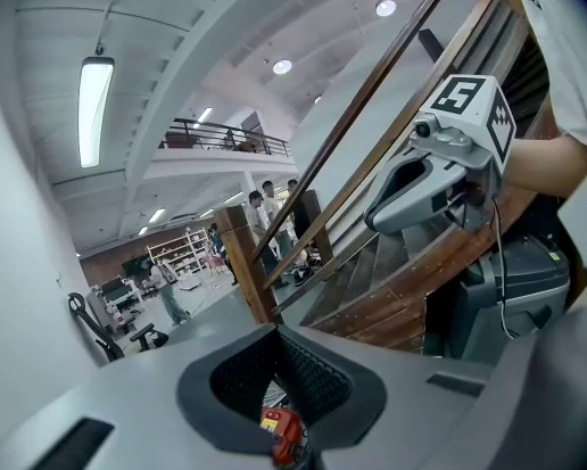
I want to know how far the spot at 270,114 is from the camera. Answer in a sentence.
The spot at 270,114 sits about 5.71 m away.
Order the spot at 397,340 and the spot at 134,173 by distance to the camera: which is closest? Answer in a sentence.
I'd say the spot at 397,340.
How far does the spot at 226,156 lie from the point of view of this shot? Answer in a sentence.
It's about 3.34 m away.
Depth to the spot at 368,233, please. Tell me briefly.
Maybe 0.71 m.
Depth to the spot at 212,175, please. Answer in a sentence.
The camera is 3.31 m from the spot at 212,175.
Estimate, in the real 3D scene, the distance from the spot at 236,180 to the spot at 368,233. Tell me briefly.
Roughly 4.45 m in a straight line.
